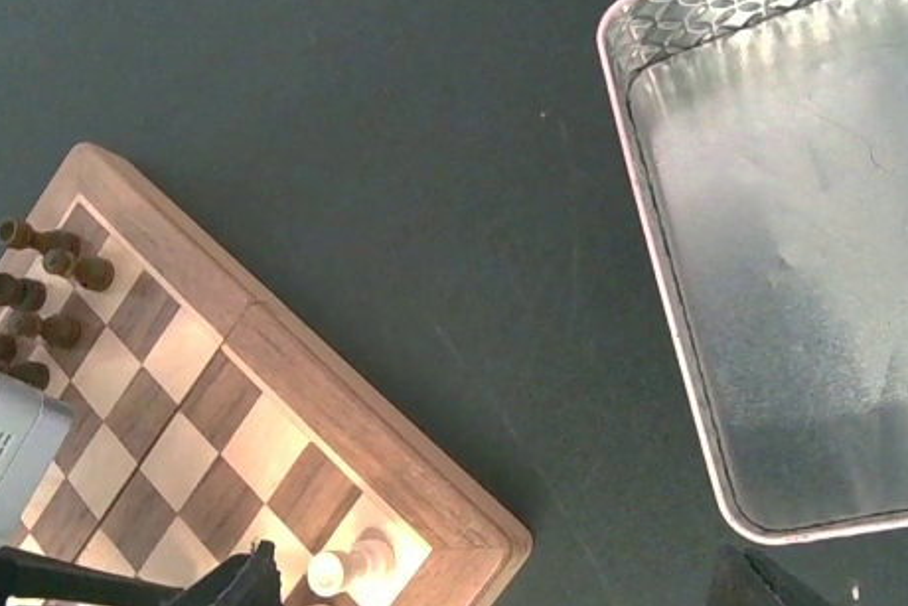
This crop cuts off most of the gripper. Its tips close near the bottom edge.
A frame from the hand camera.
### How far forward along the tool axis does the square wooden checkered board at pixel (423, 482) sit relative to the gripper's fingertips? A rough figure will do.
6 inches

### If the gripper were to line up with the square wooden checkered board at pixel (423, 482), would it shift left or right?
Left

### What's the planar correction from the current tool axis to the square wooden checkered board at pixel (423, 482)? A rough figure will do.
1 inch to the left, then 4 inches down

